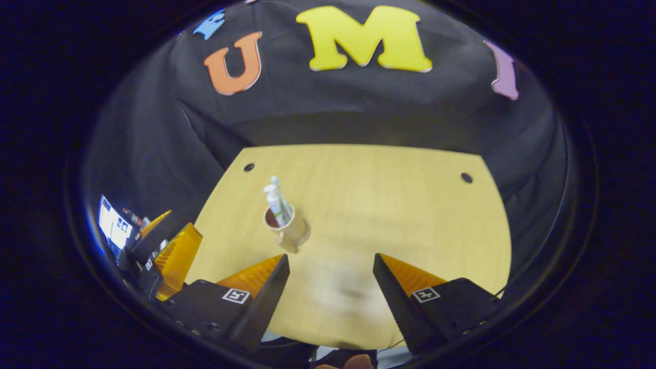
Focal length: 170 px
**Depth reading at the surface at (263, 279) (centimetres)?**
10.2 centimeters

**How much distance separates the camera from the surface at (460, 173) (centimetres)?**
46.6 centimeters

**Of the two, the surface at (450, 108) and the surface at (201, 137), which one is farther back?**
The surface at (201, 137)

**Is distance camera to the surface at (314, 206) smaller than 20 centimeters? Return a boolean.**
False

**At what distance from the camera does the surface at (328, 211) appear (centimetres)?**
47.5 centimeters

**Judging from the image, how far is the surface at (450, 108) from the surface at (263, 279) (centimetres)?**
62.2 centimeters

